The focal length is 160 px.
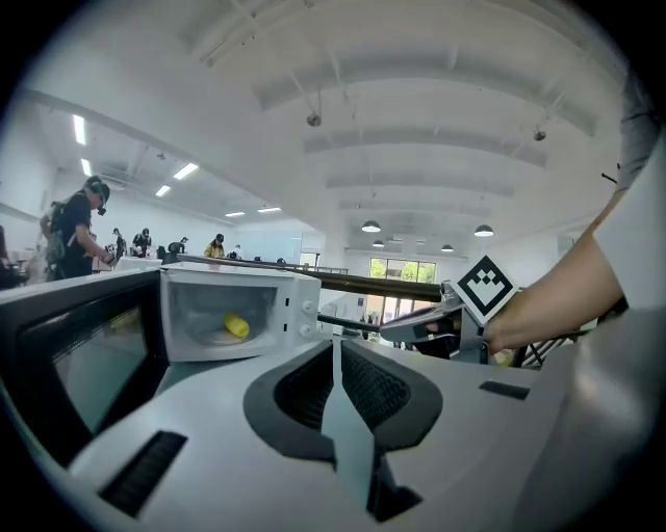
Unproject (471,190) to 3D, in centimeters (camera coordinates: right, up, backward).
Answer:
(380.7, 207.0, -329.5)

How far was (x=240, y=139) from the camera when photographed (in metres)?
1.70

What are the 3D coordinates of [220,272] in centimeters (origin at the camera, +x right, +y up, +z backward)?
(-26.8, -1.8, -32.1)

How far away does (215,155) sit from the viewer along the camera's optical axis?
1450 mm

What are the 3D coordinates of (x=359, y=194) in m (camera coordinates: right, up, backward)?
(0.785, 2.214, -4.667)

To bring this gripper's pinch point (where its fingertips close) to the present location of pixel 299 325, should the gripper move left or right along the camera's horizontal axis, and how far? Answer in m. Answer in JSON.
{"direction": "left", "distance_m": 0.112}

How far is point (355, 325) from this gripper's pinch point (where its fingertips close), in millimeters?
650

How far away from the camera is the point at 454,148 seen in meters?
2.34

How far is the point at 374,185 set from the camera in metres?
4.09

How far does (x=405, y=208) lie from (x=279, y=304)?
5266 mm

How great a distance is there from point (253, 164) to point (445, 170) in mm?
4167

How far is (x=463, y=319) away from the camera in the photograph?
0.16 m

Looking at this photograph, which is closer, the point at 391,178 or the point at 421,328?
the point at 421,328

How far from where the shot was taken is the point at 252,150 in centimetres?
195.5

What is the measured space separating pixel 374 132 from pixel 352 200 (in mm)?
2503

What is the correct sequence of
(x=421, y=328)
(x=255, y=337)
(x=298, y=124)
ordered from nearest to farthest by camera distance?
(x=421, y=328), (x=255, y=337), (x=298, y=124)

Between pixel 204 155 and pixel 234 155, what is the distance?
47.7 centimetres

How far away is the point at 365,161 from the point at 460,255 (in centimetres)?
597.0

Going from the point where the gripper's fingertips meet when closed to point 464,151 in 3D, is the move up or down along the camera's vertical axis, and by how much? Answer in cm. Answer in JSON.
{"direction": "up", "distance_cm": 247.0}

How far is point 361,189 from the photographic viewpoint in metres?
4.41

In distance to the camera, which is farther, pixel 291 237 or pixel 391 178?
pixel 291 237

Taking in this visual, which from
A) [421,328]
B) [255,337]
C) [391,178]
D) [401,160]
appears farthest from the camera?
[391,178]

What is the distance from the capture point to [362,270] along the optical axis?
6116mm

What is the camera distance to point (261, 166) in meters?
2.22

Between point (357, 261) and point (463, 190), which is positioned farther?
point (357, 261)

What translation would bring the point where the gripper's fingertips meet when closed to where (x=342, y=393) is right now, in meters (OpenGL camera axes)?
(0.012, -0.255, -0.205)

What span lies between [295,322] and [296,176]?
11.538ft
